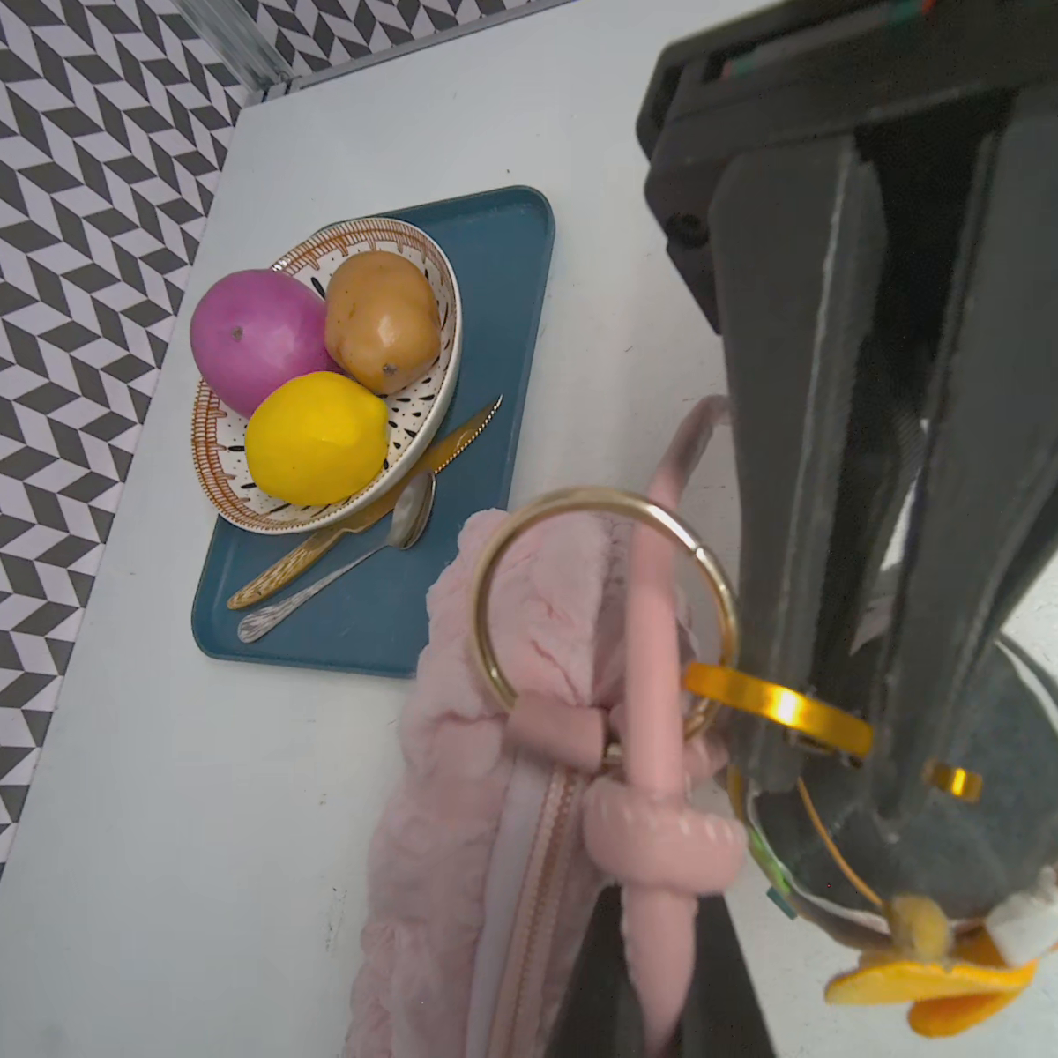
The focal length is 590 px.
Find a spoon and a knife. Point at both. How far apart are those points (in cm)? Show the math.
Spoon: at (409, 519), depth ≈ 33.2 cm
Knife: at (450, 446), depth ≈ 34.8 cm
Gap in the image plane ≈ 4.6 cm
Depth gap = 34.8 - 33.2 = 1.6 cm
Total distance = √(gap in the image plane² + depth gap²) = √(4.6² + 1.6²) = 4.9 cm
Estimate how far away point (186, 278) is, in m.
0.49
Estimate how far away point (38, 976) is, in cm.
36.4
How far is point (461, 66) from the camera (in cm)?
45.3
